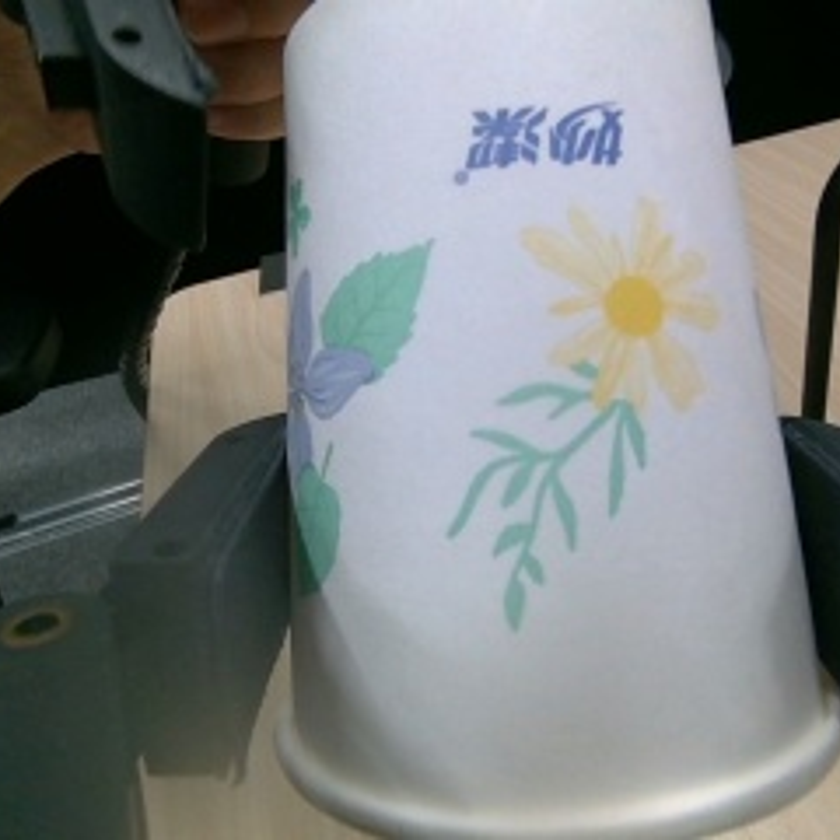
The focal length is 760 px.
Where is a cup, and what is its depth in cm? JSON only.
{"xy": [519, 351], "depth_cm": 6.0}
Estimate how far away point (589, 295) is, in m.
0.061
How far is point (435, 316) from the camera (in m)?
0.062
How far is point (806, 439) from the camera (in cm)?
8.2
